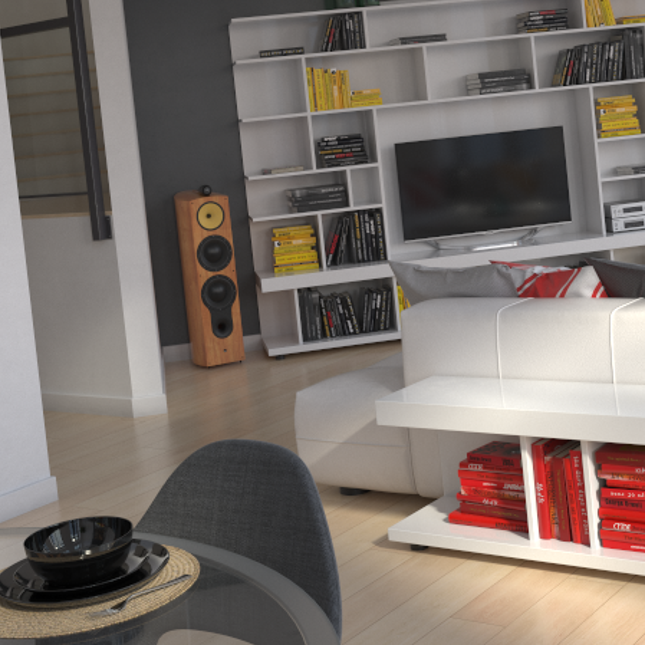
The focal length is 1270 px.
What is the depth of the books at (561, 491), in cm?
393.7
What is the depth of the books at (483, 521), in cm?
411.2
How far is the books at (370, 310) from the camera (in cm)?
785.6
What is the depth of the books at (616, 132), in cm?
819.6
